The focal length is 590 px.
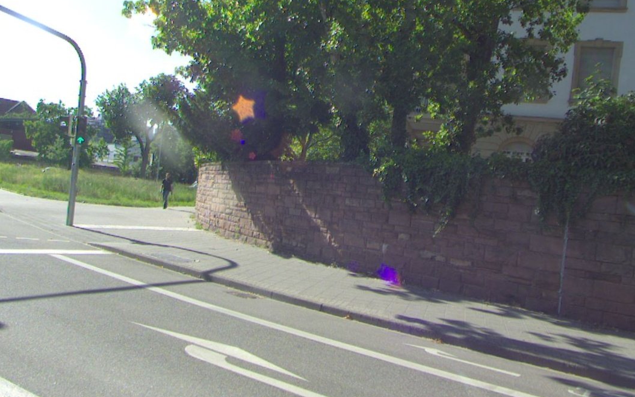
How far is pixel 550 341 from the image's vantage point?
27.6 ft

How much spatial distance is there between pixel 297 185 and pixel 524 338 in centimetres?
795

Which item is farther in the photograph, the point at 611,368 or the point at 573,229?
the point at 573,229

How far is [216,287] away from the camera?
10194 millimetres

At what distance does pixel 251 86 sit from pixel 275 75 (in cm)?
163

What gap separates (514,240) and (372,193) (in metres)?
3.41

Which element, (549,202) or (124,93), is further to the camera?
(124,93)

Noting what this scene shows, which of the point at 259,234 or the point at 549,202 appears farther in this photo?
the point at 259,234

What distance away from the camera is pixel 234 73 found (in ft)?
52.4

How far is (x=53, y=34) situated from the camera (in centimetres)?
1624

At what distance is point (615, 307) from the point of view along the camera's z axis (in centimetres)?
985

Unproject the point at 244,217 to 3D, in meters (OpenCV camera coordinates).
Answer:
(-2.24, 0.55, 17.76)

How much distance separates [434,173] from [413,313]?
355 centimetres

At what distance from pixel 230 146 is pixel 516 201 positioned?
901 cm

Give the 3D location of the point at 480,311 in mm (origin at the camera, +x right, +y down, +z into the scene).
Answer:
(2721, 1828, 10121)

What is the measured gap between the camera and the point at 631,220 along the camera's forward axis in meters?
9.80

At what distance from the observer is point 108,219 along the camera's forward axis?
21.0 meters

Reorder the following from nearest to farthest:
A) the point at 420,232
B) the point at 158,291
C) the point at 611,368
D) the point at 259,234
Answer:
1. the point at 611,368
2. the point at 158,291
3. the point at 420,232
4. the point at 259,234

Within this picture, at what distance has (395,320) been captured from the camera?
8672 millimetres

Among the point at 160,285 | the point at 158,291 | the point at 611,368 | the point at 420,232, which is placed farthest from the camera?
the point at 420,232

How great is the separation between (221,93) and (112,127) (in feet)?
137

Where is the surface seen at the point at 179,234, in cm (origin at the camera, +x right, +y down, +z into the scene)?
(-432, 107, 1824)

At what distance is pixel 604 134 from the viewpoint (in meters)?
10.5
